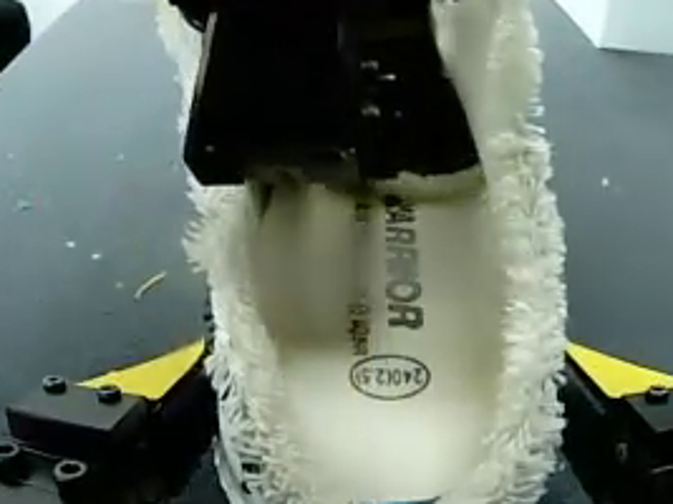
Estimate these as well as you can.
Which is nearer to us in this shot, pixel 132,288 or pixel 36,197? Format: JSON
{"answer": "pixel 132,288"}

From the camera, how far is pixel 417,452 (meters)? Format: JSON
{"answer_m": 0.10}

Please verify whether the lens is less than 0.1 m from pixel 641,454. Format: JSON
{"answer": true}

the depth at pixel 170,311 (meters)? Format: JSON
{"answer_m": 0.15}

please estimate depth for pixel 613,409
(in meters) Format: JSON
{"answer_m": 0.08}

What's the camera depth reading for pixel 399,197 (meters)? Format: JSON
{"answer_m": 0.14}

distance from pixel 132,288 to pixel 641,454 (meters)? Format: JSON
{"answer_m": 0.14}

